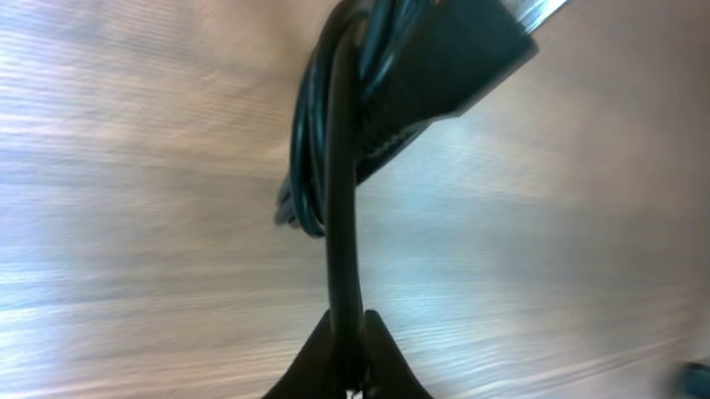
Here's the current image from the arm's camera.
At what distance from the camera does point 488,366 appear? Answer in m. 0.401 m or so.
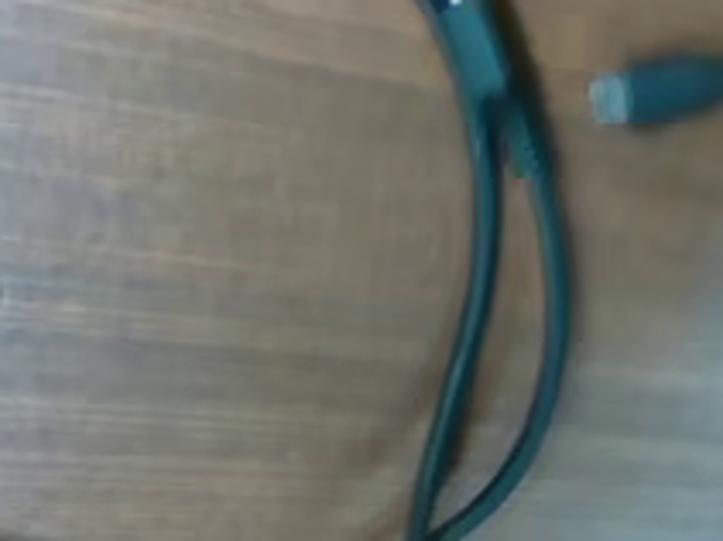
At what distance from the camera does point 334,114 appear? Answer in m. 0.253 m or so.
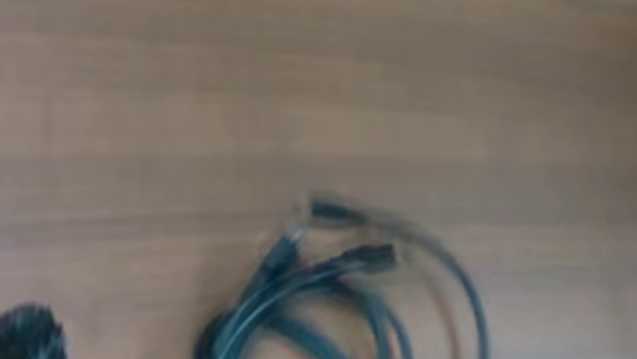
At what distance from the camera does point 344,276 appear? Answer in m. 0.480 m or so.
